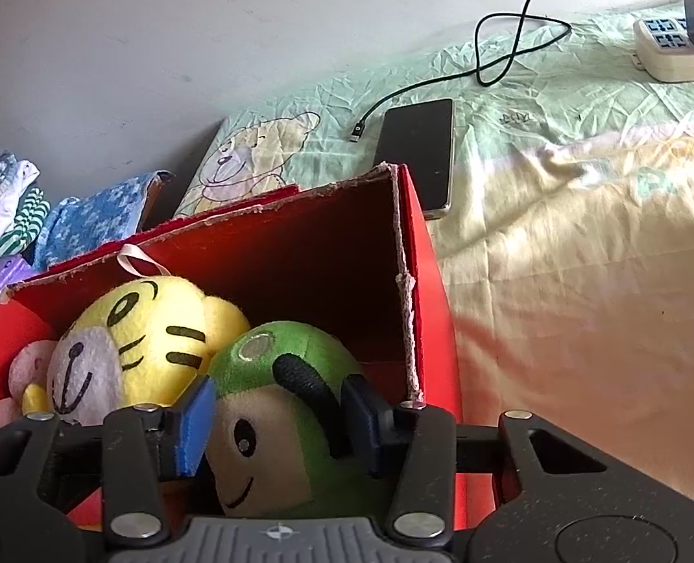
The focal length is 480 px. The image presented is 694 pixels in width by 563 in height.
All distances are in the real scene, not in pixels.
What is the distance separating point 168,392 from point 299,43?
0.53 meters

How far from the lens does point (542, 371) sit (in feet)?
0.86

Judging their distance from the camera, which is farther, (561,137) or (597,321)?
(561,137)

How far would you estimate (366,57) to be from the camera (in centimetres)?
59.0

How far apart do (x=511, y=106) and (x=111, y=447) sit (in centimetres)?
45.7

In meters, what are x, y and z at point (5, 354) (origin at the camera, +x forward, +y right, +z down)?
(0.280, -0.239, 0.055)

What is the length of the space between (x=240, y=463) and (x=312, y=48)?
0.56 metres

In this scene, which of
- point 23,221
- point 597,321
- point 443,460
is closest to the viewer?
point 443,460

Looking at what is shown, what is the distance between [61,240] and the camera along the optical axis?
64.7 centimetres

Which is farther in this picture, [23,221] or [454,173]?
[23,221]

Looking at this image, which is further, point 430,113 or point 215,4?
point 215,4

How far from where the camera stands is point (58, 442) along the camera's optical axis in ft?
0.25

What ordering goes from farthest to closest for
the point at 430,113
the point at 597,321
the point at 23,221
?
the point at 23,221, the point at 430,113, the point at 597,321

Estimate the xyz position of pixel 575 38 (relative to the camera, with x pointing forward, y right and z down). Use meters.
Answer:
(0.471, 0.277, -0.277)

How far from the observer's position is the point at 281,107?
0.60 meters

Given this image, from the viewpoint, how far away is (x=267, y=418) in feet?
0.53

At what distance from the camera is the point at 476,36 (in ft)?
1.65

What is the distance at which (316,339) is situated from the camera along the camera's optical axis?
0.18m

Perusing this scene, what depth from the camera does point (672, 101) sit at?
35.5 centimetres

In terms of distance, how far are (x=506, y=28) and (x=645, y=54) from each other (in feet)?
0.65

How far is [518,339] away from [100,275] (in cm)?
25.9

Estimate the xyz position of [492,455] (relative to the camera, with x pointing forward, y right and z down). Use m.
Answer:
(0.090, 0.030, 0.035)

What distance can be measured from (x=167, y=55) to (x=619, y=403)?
66.3 cm
